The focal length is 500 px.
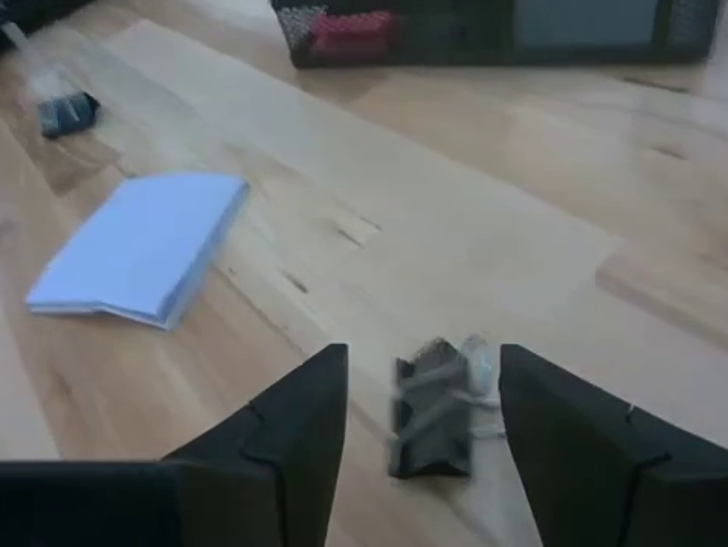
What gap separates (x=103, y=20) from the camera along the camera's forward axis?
1.403 feet

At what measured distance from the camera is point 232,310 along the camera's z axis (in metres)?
0.181

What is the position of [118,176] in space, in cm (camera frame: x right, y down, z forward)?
(-12.7, -5.0, 25.9)

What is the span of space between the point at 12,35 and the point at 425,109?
1.334 ft

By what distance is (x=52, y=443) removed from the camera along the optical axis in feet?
0.539

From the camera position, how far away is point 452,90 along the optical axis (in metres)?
0.233

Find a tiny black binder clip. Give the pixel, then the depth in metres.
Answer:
[429,410], 0.127 metres

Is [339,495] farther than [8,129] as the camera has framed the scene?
No

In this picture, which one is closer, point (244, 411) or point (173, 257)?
point (244, 411)

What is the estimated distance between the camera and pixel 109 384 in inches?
6.85

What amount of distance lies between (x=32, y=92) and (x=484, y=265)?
36.7cm

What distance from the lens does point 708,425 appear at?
0.385ft

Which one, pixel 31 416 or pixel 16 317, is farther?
pixel 16 317

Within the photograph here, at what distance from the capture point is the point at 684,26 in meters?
0.195

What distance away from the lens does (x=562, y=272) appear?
0.155 metres

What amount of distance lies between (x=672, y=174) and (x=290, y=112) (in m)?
0.177

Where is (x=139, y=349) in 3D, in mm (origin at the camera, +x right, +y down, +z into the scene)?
(-81, 27, 181)

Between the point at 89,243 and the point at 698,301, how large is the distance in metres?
0.235
